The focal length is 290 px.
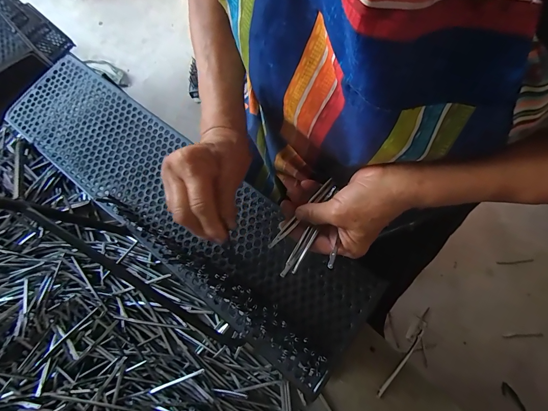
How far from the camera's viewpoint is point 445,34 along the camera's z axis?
155 millimetres

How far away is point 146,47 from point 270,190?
3.997ft

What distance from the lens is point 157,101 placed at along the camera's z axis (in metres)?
1.218

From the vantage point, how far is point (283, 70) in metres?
0.251

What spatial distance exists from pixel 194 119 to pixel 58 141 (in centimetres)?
76.6

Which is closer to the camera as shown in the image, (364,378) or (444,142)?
(444,142)

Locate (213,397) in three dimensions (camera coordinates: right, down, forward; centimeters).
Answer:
(-7.3, 23.7, 36.8)

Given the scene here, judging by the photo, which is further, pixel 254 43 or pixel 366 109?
pixel 254 43

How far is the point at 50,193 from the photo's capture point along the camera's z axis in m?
0.510

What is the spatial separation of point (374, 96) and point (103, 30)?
1716 mm

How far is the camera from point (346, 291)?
1.051ft

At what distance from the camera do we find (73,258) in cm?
46.5

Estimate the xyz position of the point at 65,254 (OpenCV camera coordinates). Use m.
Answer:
(-0.315, 0.074, 0.466)

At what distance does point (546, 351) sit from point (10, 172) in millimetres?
1348

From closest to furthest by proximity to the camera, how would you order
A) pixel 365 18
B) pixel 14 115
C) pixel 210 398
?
pixel 365 18 → pixel 210 398 → pixel 14 115

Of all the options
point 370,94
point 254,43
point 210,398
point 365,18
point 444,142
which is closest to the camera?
point 365,18

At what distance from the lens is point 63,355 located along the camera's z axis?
0.395 meters

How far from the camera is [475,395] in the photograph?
2.553 ft

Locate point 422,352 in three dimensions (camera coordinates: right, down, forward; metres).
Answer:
(0.432, 0.424, 0.830)

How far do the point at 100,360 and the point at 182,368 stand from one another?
0.109m

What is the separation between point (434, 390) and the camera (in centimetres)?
35.9

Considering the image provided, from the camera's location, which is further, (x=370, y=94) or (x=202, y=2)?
(x=202, y=2)

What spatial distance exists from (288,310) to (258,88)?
9.32 inches
